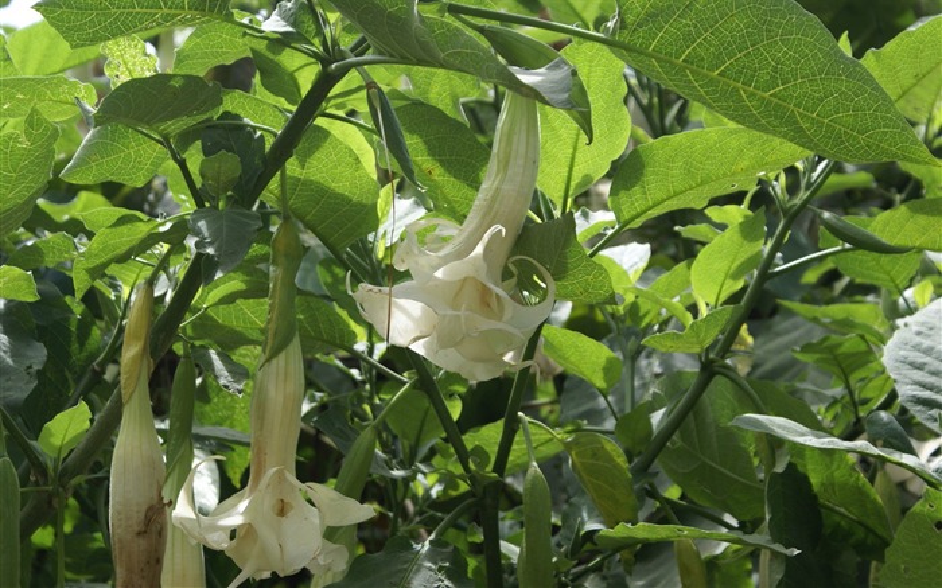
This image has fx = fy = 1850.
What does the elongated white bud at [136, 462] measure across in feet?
0.1ft
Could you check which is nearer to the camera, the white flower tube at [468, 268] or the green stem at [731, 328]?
The white flower tube
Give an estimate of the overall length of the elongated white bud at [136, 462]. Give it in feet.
0.7ft
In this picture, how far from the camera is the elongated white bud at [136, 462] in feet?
4.1ft
